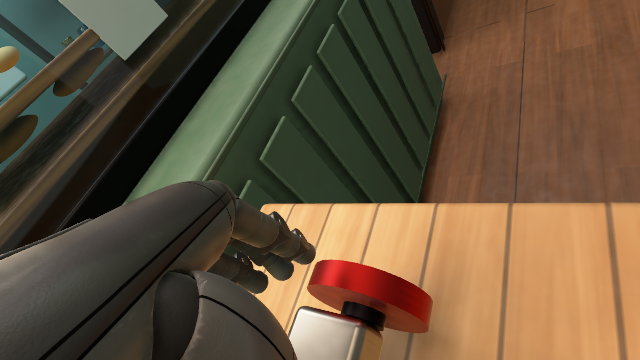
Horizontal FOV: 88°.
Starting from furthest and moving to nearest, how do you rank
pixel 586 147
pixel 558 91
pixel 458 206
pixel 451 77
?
pixel 451 77 > pixel 558 91 > pixel 586 147 > pixel 458 206

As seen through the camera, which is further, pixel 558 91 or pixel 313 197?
pixel 558 91

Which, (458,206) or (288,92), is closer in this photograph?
(458,206)

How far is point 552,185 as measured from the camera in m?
1.195

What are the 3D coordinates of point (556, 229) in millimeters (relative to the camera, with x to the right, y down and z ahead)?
(228, 48, 319)

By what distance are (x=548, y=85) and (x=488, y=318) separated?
5.043 ft

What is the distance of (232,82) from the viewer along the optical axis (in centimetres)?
79.7

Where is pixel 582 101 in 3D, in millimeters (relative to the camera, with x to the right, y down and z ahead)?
(1054, -315, 1328)

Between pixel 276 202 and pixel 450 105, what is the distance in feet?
4.386

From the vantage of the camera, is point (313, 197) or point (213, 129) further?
point (313, 197)

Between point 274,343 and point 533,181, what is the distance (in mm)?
1411

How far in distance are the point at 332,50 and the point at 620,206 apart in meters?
0.750

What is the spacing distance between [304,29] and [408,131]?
606mm

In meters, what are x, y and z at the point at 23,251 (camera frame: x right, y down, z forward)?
(-0.064, 0.015, 0.071)

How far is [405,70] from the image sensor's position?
1.282m

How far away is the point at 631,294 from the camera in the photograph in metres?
0.262

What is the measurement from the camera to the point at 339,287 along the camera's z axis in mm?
234

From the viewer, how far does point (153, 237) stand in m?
0.086

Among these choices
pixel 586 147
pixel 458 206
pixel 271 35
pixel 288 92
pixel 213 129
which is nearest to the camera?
pixel 458 206

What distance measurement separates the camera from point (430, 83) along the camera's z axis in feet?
4.900

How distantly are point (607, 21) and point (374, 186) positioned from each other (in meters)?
1.417

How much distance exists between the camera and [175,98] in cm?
80.2

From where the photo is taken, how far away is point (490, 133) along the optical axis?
4.843 ft
